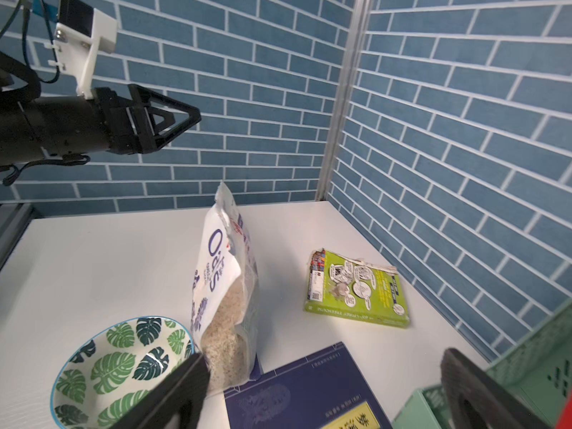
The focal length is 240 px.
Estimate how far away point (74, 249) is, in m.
0.45
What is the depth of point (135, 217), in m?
0.56
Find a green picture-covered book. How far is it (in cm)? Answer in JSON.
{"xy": [354, 289], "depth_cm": 48.3}
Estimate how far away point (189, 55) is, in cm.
52.5
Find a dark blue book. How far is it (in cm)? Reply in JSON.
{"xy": [315, 394], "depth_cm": 33.5}
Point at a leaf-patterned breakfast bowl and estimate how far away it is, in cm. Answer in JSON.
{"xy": [122, 362], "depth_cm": 30.2}
